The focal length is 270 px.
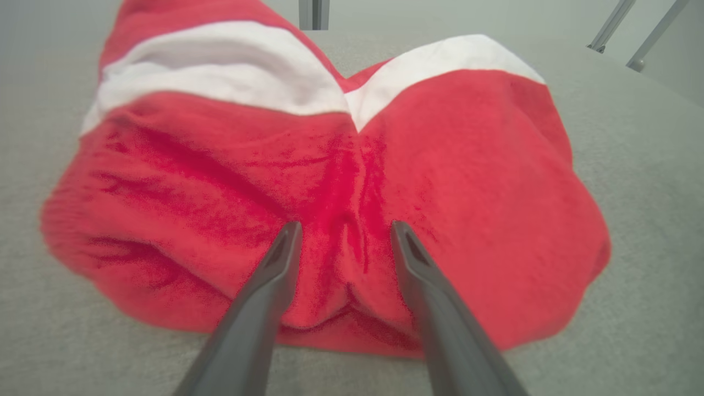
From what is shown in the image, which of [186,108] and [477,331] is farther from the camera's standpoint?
[186,108]

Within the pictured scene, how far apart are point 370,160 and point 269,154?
0.139ft

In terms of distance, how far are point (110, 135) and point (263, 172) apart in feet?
0.163

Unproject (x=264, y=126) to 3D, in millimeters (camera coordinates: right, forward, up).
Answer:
(-33, 101, 32)

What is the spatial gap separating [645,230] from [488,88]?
0.158 metres

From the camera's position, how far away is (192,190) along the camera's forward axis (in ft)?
0.310

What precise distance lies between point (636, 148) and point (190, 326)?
0.374m

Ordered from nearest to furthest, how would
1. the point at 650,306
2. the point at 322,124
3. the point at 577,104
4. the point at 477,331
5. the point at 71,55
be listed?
the point at 477,331, the point at 322,124, the point at 650,306, the point at 71,55, the point at 577,104

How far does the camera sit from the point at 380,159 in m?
0.116

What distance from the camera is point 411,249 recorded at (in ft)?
0.298

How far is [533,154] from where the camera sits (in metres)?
0.128

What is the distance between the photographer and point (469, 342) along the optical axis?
6.1cm

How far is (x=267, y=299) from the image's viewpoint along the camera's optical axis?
7.3cm

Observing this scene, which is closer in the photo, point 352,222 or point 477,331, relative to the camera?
point 477,331

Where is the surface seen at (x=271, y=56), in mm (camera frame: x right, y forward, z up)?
(-30, 98, 57)

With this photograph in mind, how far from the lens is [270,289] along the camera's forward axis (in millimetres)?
76

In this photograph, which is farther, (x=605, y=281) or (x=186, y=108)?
(x=605, y=281)

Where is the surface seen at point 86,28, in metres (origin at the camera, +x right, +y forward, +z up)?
(-0.483, 0.449, 0.330)

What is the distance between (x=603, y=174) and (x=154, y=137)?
0.942 feet

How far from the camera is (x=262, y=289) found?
7.4cm

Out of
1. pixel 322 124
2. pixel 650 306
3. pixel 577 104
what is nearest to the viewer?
pixel 322 124

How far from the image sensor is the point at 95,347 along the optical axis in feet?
0.309

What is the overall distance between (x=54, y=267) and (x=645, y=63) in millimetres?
1417
